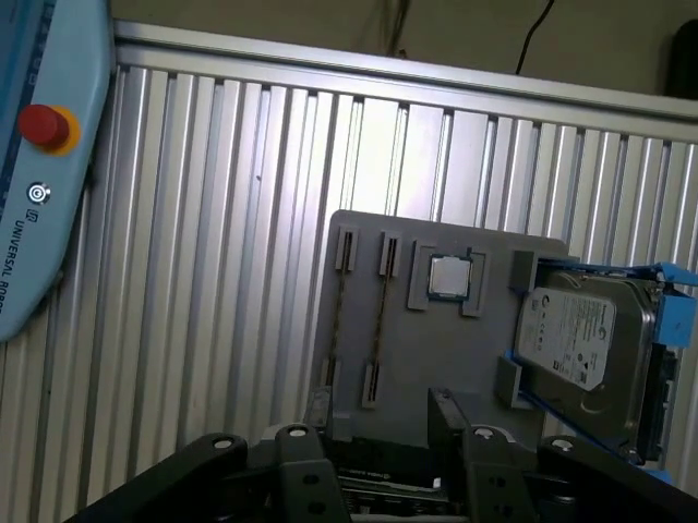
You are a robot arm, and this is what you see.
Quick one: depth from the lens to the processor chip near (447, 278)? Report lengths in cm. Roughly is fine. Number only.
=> 36
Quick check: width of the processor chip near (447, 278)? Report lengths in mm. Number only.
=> 33
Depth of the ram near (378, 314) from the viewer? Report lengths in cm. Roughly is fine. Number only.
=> 37
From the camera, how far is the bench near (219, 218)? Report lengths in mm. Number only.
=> 369
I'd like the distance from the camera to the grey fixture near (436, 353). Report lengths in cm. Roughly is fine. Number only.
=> 37
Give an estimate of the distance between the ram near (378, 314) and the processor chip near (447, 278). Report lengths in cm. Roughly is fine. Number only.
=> 7
